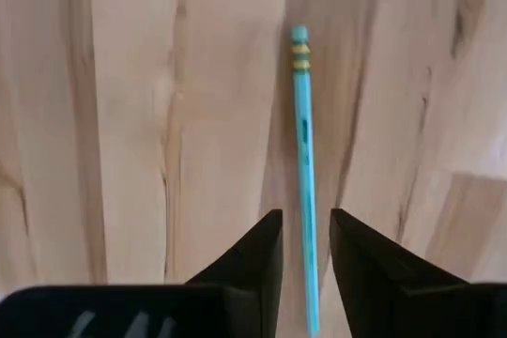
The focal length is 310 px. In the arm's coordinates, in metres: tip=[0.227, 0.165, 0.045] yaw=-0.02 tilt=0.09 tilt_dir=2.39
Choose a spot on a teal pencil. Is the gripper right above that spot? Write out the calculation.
Teal pencil: pixel (302, 149)
Spot straight below the gripper: (308, 174)
Error right in the image ≈ -0.003 m
Error up in the image ≈ 0.014 m
Image right, in the arm's axes = (cos(yaw), sin(yaw)) = (cos(-0.02), sin(-0.02)) = (1.000, -0.020)
Image up, in the arm's axes = (-sin(yaw), cos(yaw)) = (0.020, 1.000)
Move = error right × image right + error up × image up = -0.003 × (1.000, -0.020) + 0.014 × (0.020, 1.000) = (-0.003, 0.014) m
Target = tip + move = (0.227, 0.165) + (-0.003, 0.014) = (0.224, 0.179) m
Length of the move = √((-0.003)² + 0.014²) = 0.014 m
Lined up (within 0.02 m)? 0.014 < 0.02, so yes
